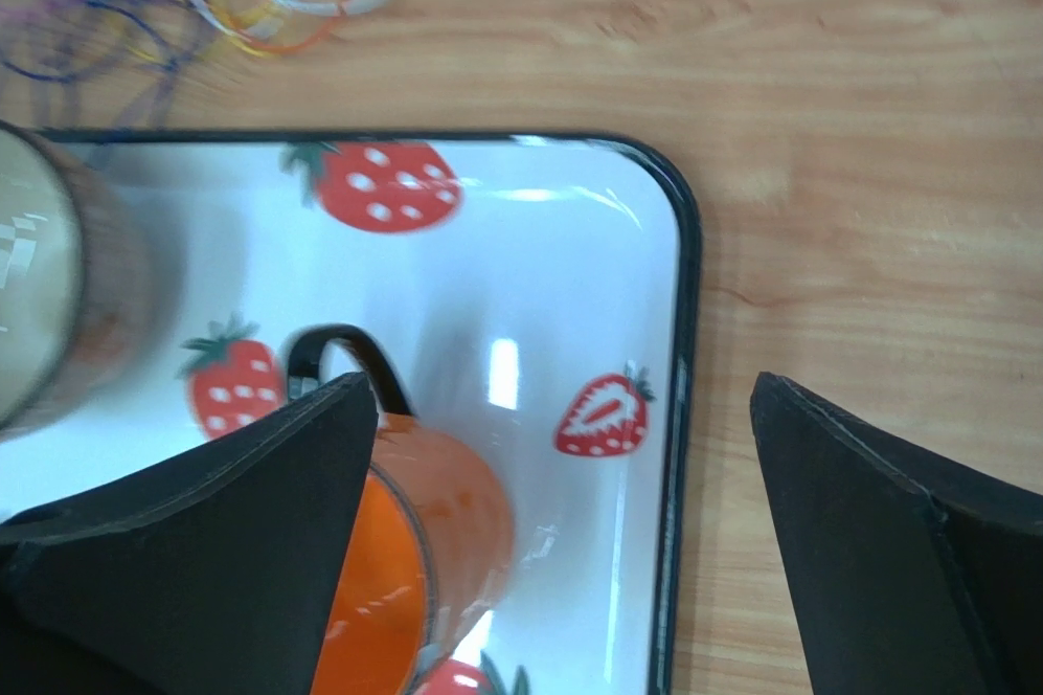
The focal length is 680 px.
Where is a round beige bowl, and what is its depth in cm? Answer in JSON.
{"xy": [25, 259], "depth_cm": 30.7}
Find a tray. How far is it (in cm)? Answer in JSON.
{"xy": [518, 288], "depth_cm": 27.0}
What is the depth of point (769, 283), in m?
0.25
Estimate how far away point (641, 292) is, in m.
0.26
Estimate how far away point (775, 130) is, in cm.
25.9
